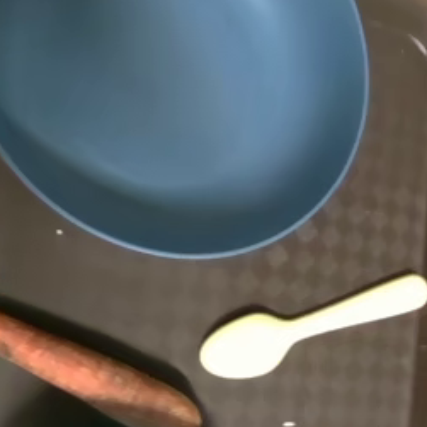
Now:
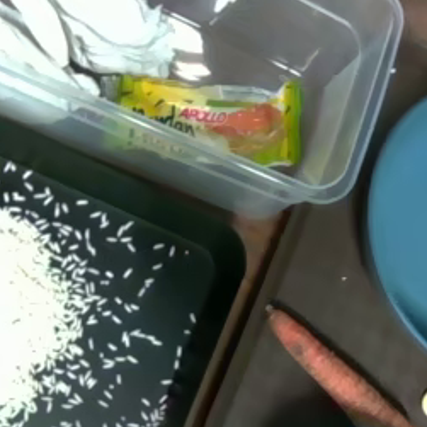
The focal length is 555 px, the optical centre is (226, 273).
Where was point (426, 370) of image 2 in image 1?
[197, 315]
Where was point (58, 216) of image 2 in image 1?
out of view
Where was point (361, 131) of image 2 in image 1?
out of view
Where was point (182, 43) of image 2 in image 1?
out of view
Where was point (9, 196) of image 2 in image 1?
out of view
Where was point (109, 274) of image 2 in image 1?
out of view
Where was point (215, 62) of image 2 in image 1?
out of view
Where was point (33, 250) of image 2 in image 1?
out of view
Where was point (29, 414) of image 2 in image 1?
out of view
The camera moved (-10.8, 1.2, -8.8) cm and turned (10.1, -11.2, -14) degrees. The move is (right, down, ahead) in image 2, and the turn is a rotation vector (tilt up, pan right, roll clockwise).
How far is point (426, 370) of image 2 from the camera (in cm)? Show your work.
Match in image 1: (197, 315)
Lens distortion: small
Corrected for the turn = (197, 315) rotated by (-10.1, 11.2, 14) degrees = (284, 421)
Disparity in x = 284 - 426 = -142 px
Pixels from centre = 284 - 226 = 58 px
Depth = (focal length * move right - pixels from centre * move ahead) / disparity = (555 * (-10.8) - 58 * (-8.8)) / (-142) = (-5994 - (-510.4)) / (-142) = -5483.6 / (-142) = 38.6 cm
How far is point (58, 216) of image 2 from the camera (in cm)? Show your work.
Match in image 1: out of view, so can't triangulate
Depth by eye: about 33.7 cm
